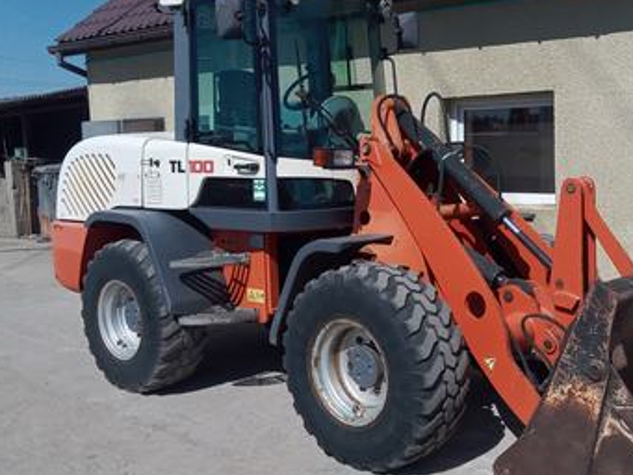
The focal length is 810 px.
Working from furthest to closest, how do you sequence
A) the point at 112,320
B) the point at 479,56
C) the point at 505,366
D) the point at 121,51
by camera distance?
1. the point at 121,51
2. the point at 479,56
3. the point at 112,320
4. the point at 505,366

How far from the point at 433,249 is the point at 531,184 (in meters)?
3.41

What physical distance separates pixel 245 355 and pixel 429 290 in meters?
2.97

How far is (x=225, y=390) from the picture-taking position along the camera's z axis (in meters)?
5.78

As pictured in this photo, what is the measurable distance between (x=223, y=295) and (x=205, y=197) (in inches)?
26.2

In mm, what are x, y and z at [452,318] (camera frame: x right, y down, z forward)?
(669, 398, 3938)

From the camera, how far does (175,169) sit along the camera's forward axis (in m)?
5.40

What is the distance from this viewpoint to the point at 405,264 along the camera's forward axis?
14.7 ft

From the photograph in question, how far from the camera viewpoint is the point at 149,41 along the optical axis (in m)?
10.3

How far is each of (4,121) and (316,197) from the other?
1879cm

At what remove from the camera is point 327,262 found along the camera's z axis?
15.7 feet

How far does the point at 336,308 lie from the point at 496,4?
405 centimetres

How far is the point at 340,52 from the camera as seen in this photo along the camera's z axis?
202 inches

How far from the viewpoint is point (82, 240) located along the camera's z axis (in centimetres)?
627

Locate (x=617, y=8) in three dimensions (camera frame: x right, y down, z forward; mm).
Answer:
(2423, -1852, 6271)

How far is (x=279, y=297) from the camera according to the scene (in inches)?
201

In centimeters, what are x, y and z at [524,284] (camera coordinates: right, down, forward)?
(111, 25, 421)

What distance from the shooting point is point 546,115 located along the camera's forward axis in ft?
23.1

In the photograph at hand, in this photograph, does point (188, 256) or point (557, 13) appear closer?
point (188, 256)

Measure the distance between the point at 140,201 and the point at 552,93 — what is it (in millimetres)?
3646

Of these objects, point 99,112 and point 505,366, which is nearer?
point 505,366

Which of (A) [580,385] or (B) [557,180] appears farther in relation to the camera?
(B) [557,180]

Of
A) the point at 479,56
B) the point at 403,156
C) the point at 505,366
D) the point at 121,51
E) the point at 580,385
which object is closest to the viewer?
the point at 580,385
